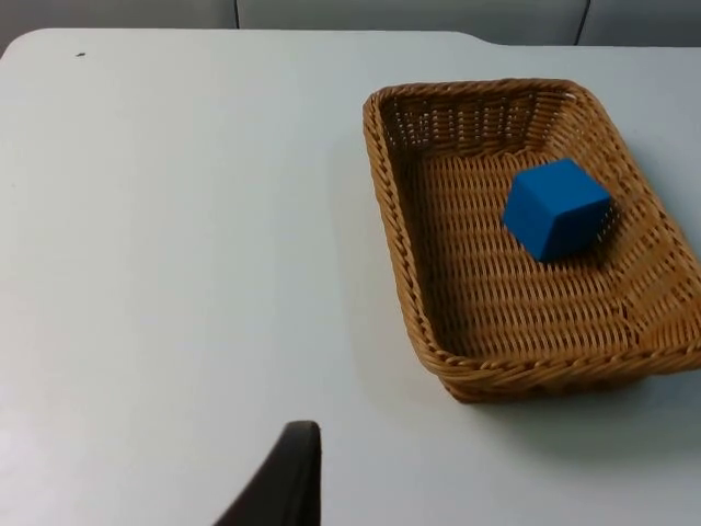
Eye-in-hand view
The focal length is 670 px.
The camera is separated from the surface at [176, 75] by 692 mm.
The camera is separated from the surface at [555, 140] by 596 mm.
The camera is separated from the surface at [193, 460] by 418 mm.
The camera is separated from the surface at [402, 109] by 581 mm.
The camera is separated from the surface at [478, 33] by 817 mm.
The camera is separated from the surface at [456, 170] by 593 mm.
